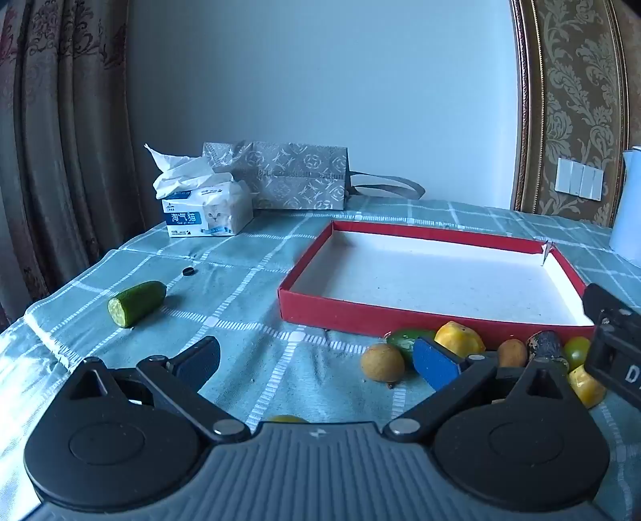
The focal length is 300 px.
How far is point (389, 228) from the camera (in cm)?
38.9
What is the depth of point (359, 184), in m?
0.62
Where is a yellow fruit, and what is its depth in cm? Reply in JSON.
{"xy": [459, 339], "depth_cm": 17.7}
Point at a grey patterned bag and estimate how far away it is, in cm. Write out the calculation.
Position in the image: (292, 176)
Opposite edges: (312, 209), (314, 145)
Size in pixels = √((314 − 312)² + (209 − 145)²) = 64 px
Actual size ≈ 11.5 cm
Depth = focal length × actual size ÷ size in pixels = 300 × 11.5 ÷ 64 = 53.9 cm
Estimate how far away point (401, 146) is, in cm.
72.2
